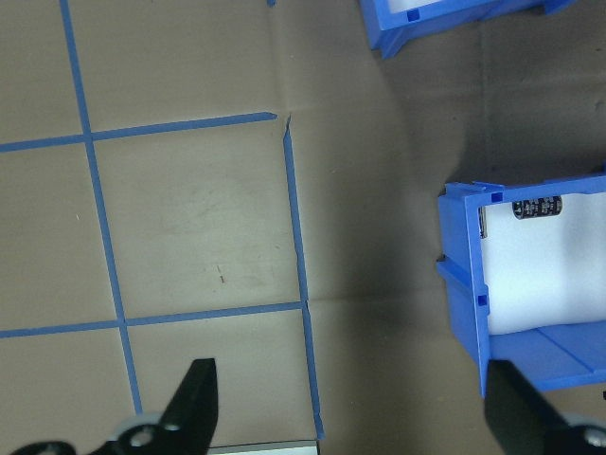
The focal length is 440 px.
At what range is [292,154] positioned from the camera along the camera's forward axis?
0.528 metres

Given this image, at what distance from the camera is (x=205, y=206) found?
0.541 metres

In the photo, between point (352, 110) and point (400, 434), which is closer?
point (352, 110)

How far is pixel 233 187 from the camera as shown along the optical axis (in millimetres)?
536

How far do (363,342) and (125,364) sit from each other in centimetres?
31.4

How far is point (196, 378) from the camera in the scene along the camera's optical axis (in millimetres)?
125

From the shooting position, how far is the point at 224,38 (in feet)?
1.666

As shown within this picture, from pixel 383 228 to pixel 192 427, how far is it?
446 mm

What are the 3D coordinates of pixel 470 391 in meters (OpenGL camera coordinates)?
(0.213, -0.214, -0.571)

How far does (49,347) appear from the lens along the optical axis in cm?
57.7

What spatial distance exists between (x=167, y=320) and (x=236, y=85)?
30.8cm

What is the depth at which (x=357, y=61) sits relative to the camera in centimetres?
50.8

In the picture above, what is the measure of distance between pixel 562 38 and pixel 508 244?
24.2 centimetres

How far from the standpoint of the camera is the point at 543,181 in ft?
1.718

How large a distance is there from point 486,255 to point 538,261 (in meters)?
0.062

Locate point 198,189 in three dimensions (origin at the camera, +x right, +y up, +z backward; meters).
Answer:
(-0.133, 0.048, -0.538)

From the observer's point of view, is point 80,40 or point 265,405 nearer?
point 80,40

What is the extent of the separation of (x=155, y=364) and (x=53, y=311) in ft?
0.488

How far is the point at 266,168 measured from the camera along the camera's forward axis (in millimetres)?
531

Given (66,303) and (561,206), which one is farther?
(66,303)

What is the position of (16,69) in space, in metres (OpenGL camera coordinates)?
(-0.346, 0.188, -0.519)
